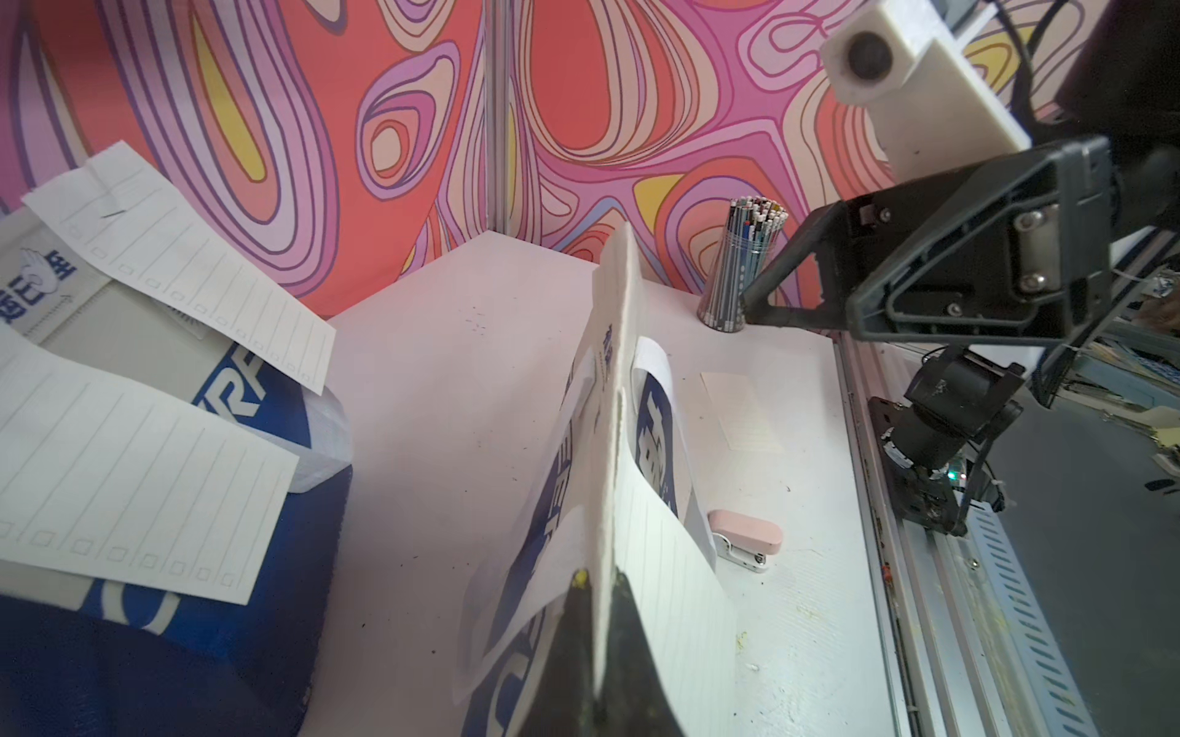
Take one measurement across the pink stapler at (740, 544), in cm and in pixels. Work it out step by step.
Real size ≈ 4.2 cm
Edges: (736, 562), (748, 516)
Size in pixels = √((748 - 736)² + (562 - 516)²) = 48 px
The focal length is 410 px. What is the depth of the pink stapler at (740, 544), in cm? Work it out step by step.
Distance = focal length × real size / size in pixels = 410 × 4.2 / 48 = 35.9 cm
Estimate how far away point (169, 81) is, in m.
0.38
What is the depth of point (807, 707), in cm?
30.5
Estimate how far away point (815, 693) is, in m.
0.31
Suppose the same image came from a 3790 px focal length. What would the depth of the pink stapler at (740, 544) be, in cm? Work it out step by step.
Distance = focal length × real size / size in pixels = 3790 × 4.2 / 48 = 331.6 cm
